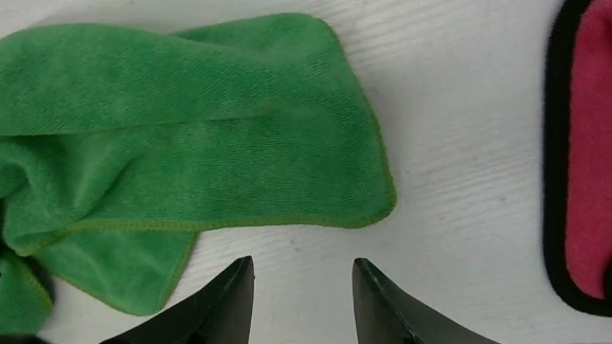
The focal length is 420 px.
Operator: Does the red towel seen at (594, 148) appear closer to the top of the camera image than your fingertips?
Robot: yes
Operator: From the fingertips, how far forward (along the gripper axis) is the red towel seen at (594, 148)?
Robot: 0.052 m
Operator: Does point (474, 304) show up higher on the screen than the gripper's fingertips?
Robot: no
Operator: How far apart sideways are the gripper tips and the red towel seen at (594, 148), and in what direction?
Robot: right by 0.123 m
